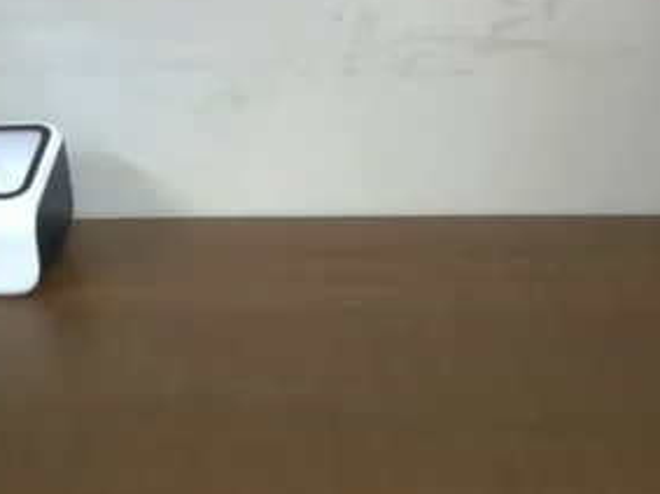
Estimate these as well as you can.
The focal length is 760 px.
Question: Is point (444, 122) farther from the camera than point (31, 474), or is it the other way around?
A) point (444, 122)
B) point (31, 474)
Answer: A

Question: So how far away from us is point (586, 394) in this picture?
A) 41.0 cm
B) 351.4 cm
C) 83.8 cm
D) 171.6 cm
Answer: A

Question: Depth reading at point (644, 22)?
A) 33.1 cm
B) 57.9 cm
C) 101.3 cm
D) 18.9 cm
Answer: B

